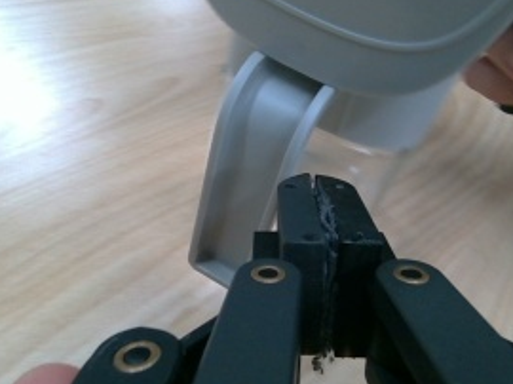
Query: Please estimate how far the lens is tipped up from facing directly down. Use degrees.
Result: 45
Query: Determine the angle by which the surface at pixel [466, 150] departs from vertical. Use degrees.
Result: 90
